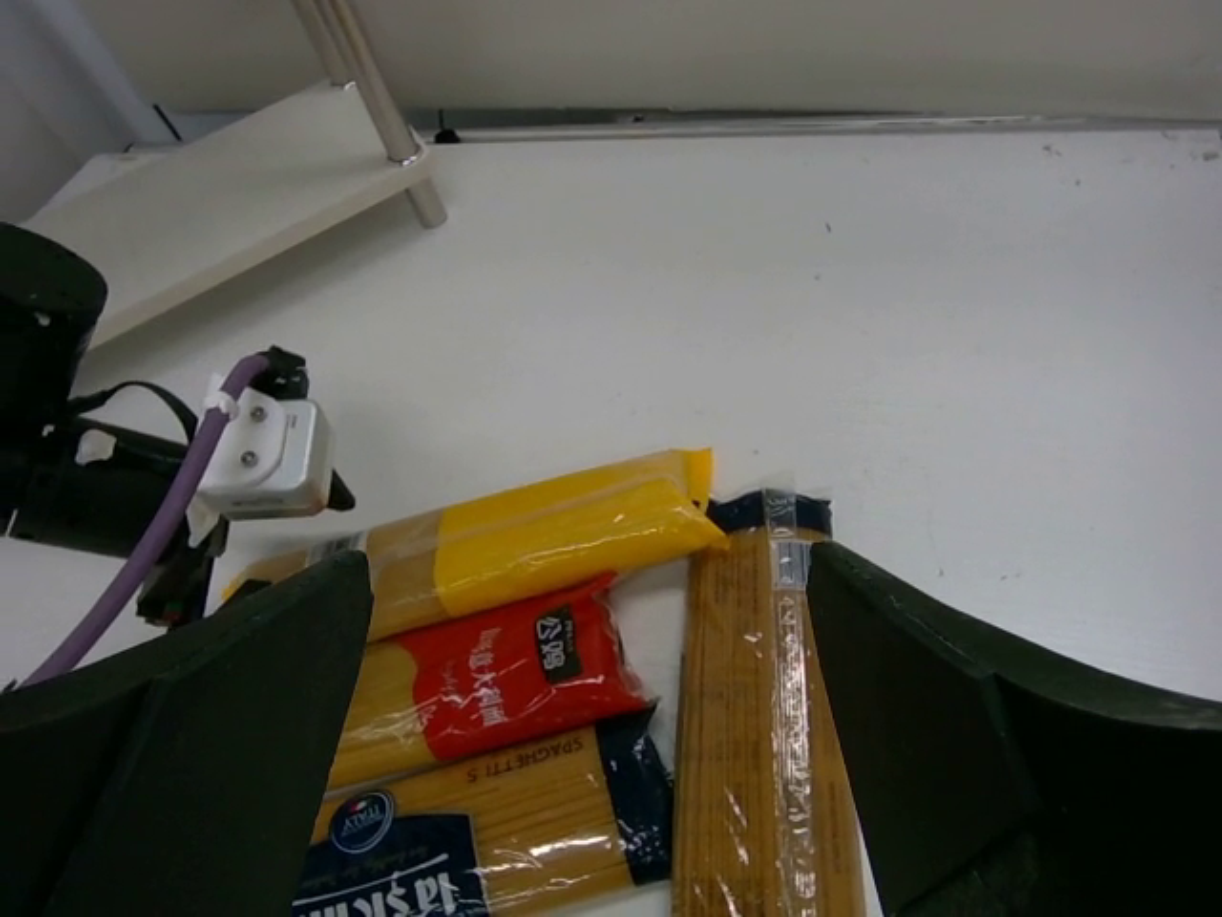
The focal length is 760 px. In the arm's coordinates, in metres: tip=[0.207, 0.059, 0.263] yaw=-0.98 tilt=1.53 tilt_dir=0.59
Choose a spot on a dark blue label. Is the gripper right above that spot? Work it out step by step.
Dark blue label: at (417, 870)
Where the gripper would land: (702, 818)
Error right in the image ≈ -0.127 m
Error up in the image ≈ -0.015 m
Image right, in the arm's axes = (cos(yaw), sin(yaw)) = (cos(-0.98), sin(-0.98)) = (0.557, -0.830)
Image up, in the arm's axes = (-sin(yaw), cos(yaw)) = (0.830, 0.557)
Move = error right * image right + error up * image up = -0.127 * (0.557, -0.830) + (-0.015) * (0.830, 0.557) = (-0.083, 0.097) m
Goal = tip + move = (0.207, 0.059) + (-0.083, 0.097) = (0.124, 0.156) m
Distance to move = sqrt((-0.083)^2 + 0.097^2) = 0.128 m
Lined up (within 0.02 m)? 0.128 >= 0.02, so no
